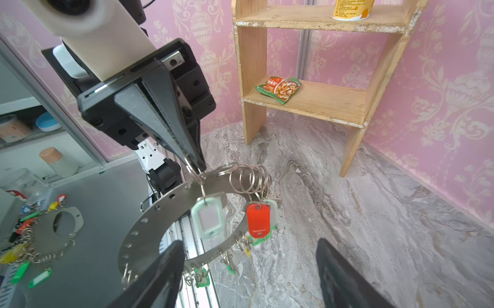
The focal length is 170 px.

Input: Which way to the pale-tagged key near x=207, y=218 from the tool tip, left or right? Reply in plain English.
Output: Hmm, left.
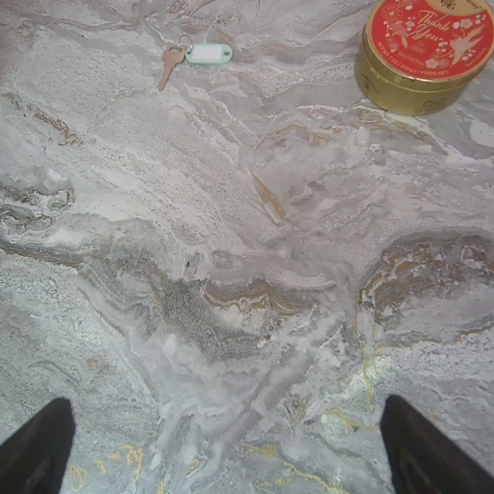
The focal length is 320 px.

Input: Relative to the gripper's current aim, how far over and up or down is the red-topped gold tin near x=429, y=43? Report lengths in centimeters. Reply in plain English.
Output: Needs 17 cm right and 10 cm up to point at the red-topped gold tin near x=429, y=43.
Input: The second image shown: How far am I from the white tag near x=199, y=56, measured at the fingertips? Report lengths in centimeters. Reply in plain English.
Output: approx 32 cm
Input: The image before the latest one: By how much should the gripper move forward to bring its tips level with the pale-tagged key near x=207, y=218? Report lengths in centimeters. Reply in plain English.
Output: Approximately 3 cm.
